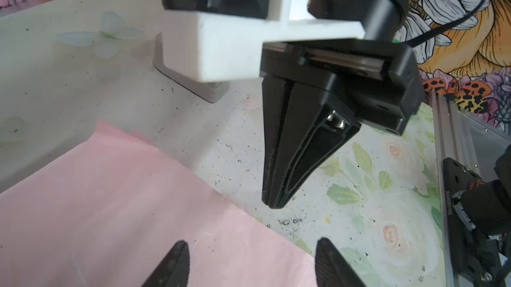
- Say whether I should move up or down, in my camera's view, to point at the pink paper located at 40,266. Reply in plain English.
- Down, in the image.
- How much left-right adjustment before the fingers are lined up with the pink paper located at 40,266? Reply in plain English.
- Roughly 5.0 in to the left for the pink paper located at 40,266.
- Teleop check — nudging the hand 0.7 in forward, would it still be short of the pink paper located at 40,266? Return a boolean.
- true
